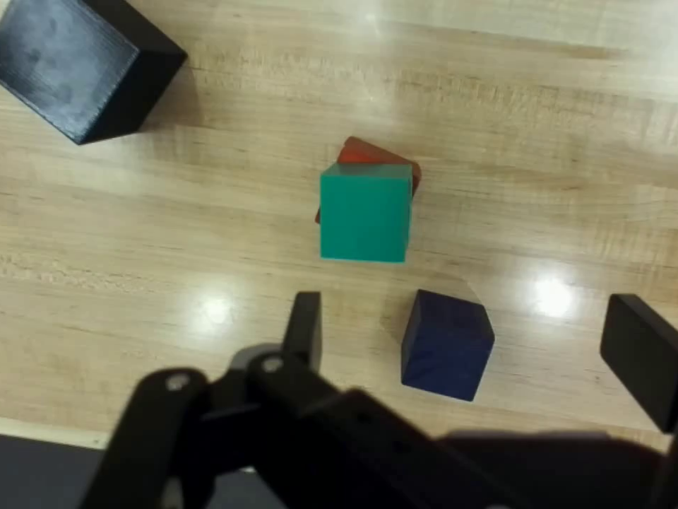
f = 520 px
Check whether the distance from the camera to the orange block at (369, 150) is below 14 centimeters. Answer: no
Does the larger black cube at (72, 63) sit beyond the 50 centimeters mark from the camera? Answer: no
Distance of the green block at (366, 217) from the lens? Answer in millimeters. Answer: 273 millimeters
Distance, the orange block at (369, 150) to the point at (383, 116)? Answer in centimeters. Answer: 2.6 centimeters
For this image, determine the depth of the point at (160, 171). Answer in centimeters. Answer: 37.3 centimeters
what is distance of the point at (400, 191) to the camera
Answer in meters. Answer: 0.264 meters
